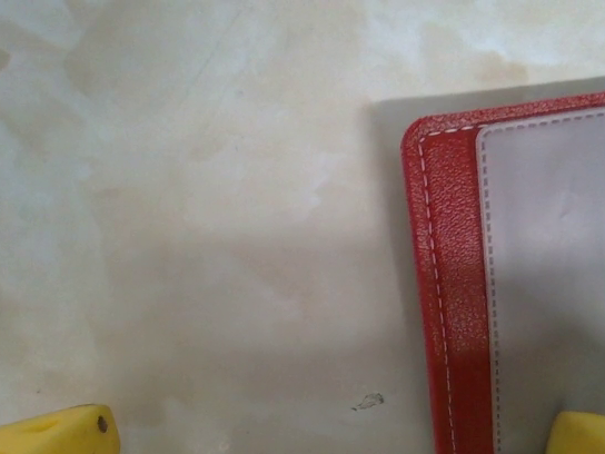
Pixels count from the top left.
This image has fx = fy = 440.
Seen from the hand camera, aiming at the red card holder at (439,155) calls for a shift up.
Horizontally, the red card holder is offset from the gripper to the right.
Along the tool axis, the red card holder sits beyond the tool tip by 1.6 centimetres.
